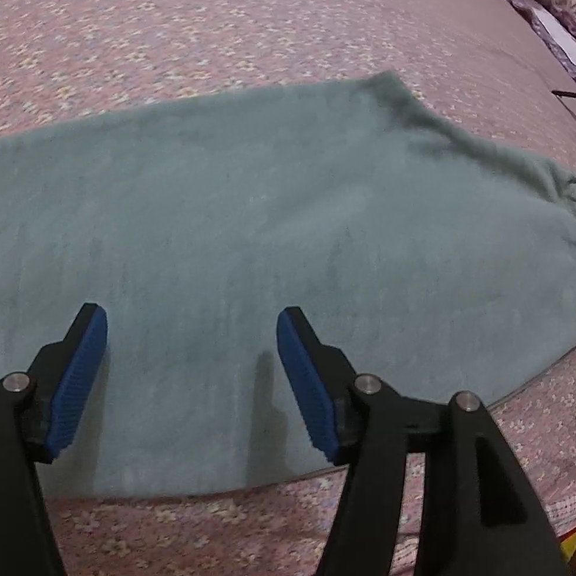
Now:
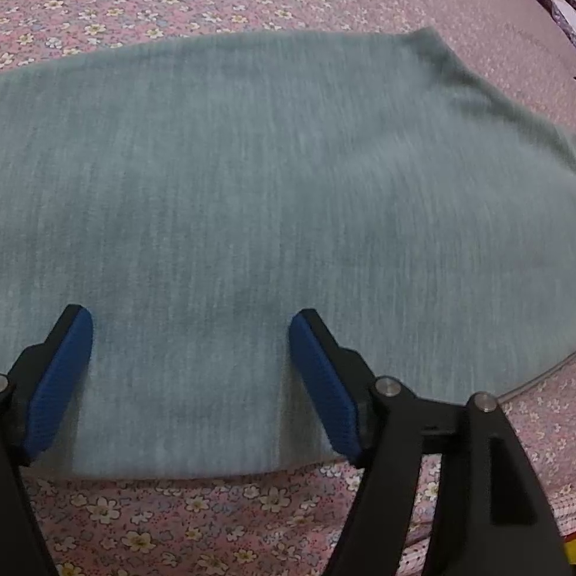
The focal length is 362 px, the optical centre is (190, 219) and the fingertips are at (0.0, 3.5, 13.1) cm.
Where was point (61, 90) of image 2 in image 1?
[35, 161]
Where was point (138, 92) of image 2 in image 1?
[103, 162]
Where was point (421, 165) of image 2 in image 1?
[368, 216]
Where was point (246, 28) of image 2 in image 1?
[207, 85]
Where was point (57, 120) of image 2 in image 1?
[33, 191]
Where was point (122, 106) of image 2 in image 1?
[89, 177]
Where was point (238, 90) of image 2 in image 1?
[193, 156]
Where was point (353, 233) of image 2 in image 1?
[294, 288]
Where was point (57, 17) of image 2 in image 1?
[32, 78]
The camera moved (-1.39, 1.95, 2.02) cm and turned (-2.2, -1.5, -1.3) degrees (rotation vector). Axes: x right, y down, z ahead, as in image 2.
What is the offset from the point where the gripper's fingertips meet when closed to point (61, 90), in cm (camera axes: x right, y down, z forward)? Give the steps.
Same point in image 1: (35, 161)
Lens distortion: too large to triangulate
Depth by eye ≈ 14.5 cm
Right of the camera ≈ -5.6 cm
Down from the camera ≈ -5.7 cm
Offset = (right, down, depth) - fingertips = (-5.6, -5.7, 14.5) - (0.0, 3.5, 13.1) = (-5.6, -9.2, 1.4) cm
Is that point where the fingertips would close? no
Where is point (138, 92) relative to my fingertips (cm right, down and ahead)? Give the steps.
Same point in image 1: (103, 162)
Lens distortion: too large to triangulate
Depth by eye ≈ 14.7 cm
Right of the camera ≈ -2.2 cm
Down from the camera ≈ -5.5 cm
Offset = (right, down, depth) - fingertips = (-2.2, -5.5, 14.7) - (0.0, 3.5, 13.1) = (-2.2, -9.0, 1.6) cm
Is that point where the fingertips would close? no
